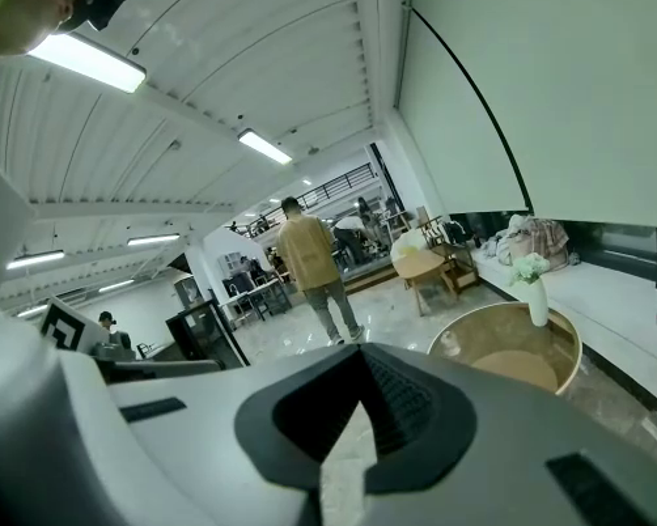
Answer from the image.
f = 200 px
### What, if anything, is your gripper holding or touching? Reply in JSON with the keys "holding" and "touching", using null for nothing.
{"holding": null, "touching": null}

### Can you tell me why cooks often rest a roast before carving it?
Resting lets the juices settle back through the meat, so less is lost when it is carved.

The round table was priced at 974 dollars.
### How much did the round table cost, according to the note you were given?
The round table was priced at 974 dollars.

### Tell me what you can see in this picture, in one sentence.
A wide-angle view of a bright indoor space with a white ribbed ceiling and strip lights, where a person in a tan top stands on a shiny floor near tables, chairs and a white vase of pale flowers.

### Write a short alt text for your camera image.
Fisheye view of a person standing with their back to the camera in a bright, open workspace.

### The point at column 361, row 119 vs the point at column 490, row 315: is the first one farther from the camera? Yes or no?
yes

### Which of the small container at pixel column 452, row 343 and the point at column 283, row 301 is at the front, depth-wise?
the small container at pixel column 452, row 343

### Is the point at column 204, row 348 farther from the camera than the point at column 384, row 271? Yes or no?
no

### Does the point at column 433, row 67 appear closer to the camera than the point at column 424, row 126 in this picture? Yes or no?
yes

